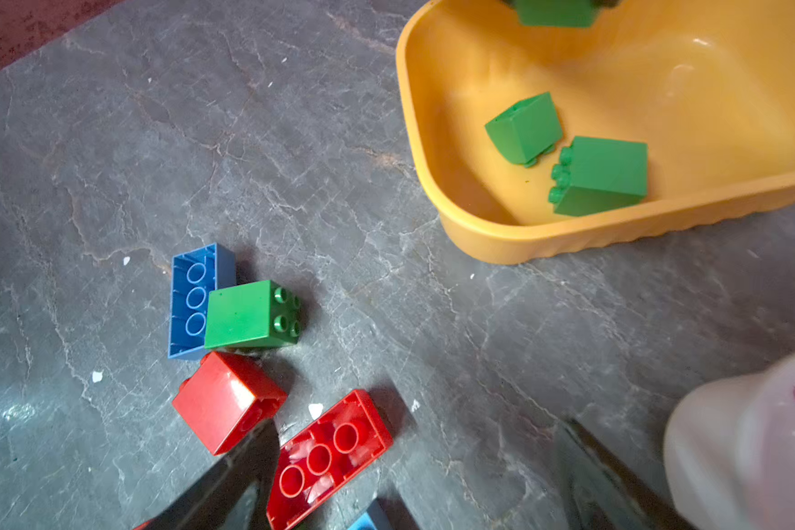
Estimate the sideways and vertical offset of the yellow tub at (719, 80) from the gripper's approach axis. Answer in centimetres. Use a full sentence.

The in-plane displacement from the gripper axis to the yellow tub at (719, 80) amounts to 21.7 centimeters to the right and 9.9 centimeters up.

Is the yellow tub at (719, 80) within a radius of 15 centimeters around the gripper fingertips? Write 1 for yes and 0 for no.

0

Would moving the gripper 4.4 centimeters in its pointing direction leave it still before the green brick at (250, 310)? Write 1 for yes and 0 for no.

1

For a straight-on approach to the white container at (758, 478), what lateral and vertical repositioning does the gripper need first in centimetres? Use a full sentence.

Centering the claw on the white container at (758, 478) means moving it 10.7 centimeters to the right and 0.9 centimeters down.

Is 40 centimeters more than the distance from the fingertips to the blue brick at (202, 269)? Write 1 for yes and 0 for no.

1

